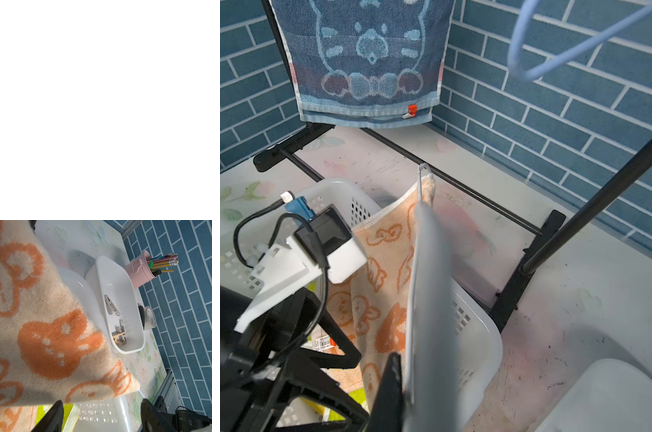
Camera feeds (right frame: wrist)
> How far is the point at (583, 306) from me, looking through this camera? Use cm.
About 43.1 cm
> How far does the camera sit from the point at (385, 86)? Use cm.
About 38.5 cm
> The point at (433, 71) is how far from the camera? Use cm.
About 39.1 cm
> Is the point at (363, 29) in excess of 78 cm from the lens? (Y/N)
N
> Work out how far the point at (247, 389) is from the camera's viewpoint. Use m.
About 0.122 m
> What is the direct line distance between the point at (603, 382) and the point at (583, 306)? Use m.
About 0.108 m
